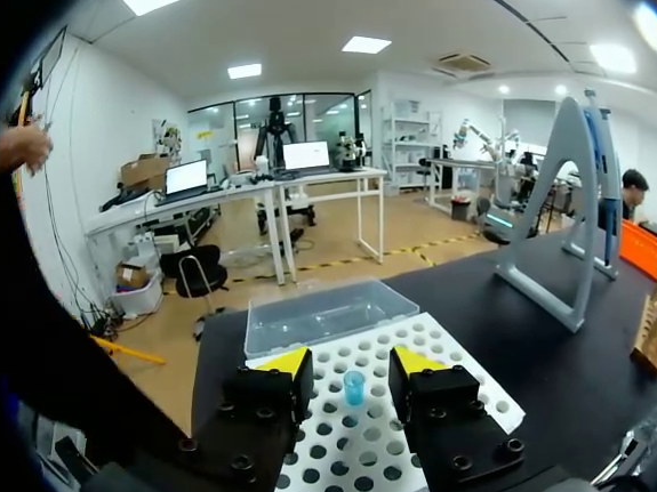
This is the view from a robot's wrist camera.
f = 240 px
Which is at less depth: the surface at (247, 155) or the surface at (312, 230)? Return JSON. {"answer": "surface at (312, 230)"}
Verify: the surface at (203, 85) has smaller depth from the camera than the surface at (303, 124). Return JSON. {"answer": true}
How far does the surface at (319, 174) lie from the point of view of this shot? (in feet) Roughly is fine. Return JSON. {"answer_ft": 5}
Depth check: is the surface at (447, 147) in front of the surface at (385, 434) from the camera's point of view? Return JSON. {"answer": false}
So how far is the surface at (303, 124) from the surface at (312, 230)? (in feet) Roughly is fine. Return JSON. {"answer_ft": 12}
